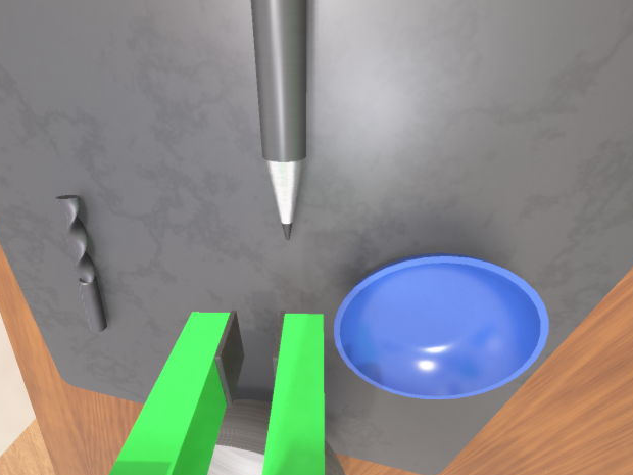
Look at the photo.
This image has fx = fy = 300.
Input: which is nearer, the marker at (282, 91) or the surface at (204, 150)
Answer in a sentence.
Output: It looks like the marker at (282, 91) is nearer.
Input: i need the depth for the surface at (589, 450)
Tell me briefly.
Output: Roughly 20.8 centimeters.
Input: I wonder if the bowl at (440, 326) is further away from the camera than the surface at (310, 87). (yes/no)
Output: yes
